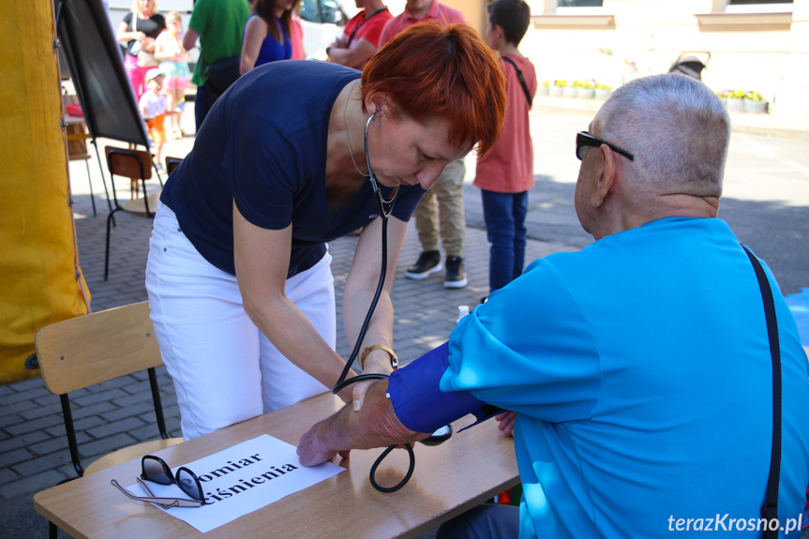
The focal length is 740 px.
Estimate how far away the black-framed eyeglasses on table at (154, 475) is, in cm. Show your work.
Edge pixels: (112, 479), (202, 504)
True span: about 20.4 cm
Apparent span = sqrt((202 - 112)^2 + (504 - 479)^2) = 93 px
Depth = focal length * true span / apparent span = 740 * 20.4 / 93 = 162.3 cm
